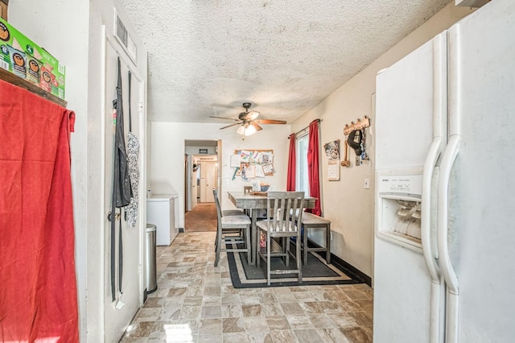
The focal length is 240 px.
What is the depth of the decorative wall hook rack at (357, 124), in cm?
270.5
